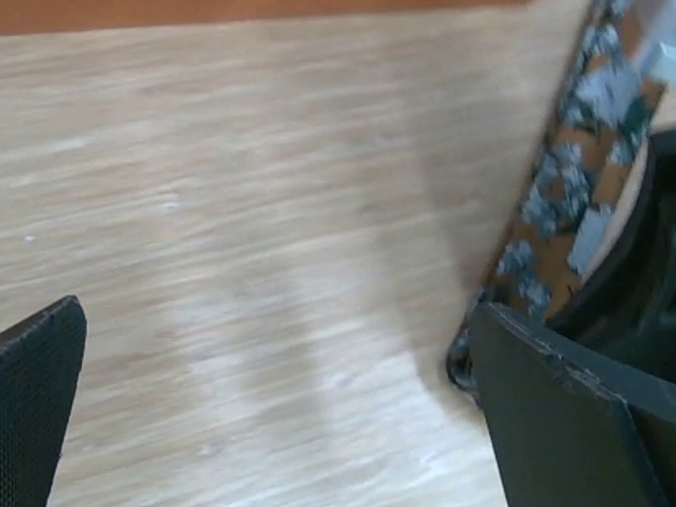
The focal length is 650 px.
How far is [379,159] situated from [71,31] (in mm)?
157

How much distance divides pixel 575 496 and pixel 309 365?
194 mm

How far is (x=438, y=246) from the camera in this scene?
1.040ft

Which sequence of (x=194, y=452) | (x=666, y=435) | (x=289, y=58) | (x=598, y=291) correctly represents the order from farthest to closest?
(x=289, y=58), (x=194, y=452), (x=598, y=291), (x=666, y=435)

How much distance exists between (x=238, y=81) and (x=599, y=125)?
18.5 centimetres

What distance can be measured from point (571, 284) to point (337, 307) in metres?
0.11

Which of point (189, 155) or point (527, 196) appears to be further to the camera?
point (527, 196)

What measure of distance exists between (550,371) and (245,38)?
249mm

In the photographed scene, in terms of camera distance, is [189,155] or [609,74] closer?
[189,155]

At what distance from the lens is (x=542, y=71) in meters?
0.35

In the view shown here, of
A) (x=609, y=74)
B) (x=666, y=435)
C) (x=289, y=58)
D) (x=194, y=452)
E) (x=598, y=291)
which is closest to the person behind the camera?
(x=666, y=435)

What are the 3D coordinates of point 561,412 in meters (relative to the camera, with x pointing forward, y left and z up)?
(0.107, -0.036, -0.026)

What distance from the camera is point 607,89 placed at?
0.34 meters

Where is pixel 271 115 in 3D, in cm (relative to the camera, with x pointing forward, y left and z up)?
(30.7, 3.2, 6.6)

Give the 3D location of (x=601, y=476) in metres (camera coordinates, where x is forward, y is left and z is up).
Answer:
(0.095, -0.037, -0.032)

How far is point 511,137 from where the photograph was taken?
0.34 m

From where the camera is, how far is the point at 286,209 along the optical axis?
11.82 inches

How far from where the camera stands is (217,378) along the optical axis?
0.28 m

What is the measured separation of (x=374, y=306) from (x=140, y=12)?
0.17m

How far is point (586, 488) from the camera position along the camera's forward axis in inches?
3.91

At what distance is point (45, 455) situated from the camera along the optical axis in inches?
4.83

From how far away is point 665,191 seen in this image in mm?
224

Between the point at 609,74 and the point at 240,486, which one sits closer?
the point at 240,486
